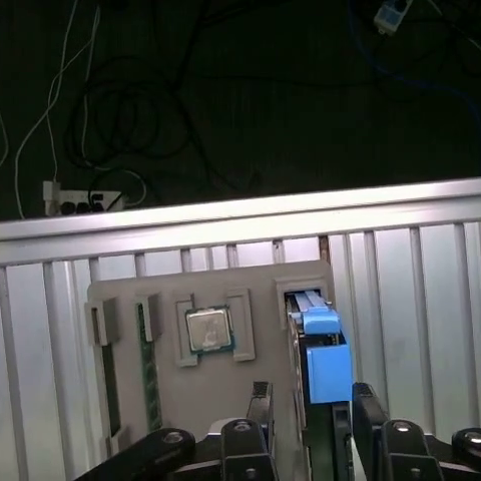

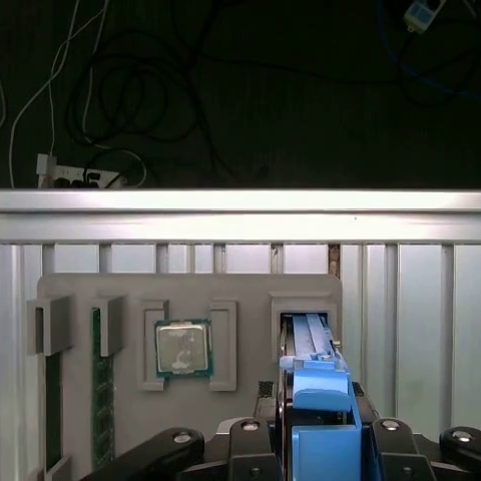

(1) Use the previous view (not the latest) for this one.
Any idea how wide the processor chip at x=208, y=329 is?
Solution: 0.036 m
